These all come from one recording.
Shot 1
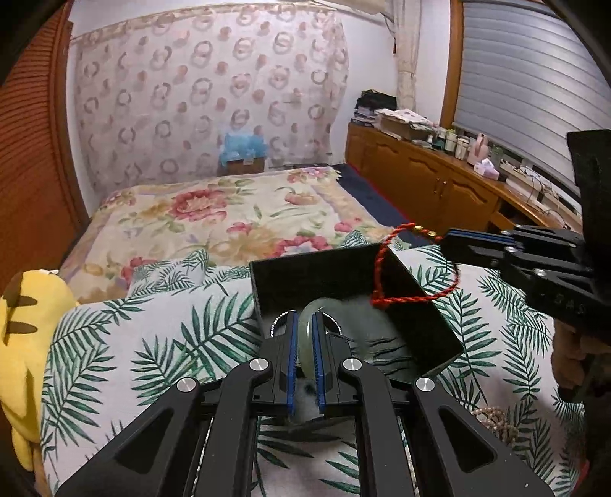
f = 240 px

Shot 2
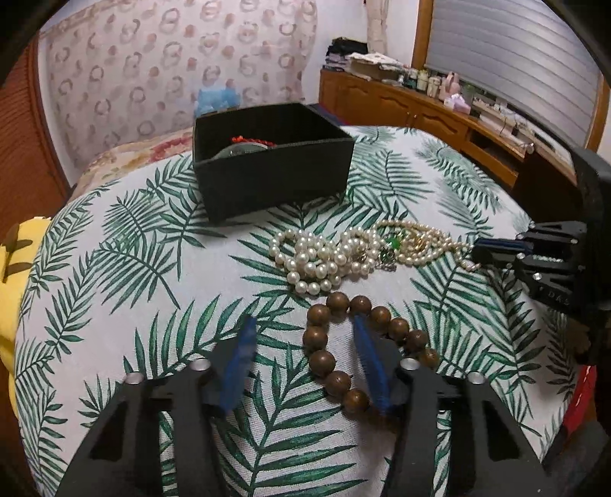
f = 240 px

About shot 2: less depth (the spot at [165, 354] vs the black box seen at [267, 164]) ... The spot at [165, 354]
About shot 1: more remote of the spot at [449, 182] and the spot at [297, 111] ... The spot at [297, 111]
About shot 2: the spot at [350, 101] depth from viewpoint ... 158 cm
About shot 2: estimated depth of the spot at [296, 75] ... 163 cm
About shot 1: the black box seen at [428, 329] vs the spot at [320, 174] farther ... The spot at [320, 174]
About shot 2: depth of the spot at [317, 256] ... 15 cm
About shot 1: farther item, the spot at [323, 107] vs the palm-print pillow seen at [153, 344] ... The spot at [323, 107]
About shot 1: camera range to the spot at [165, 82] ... 114 cm
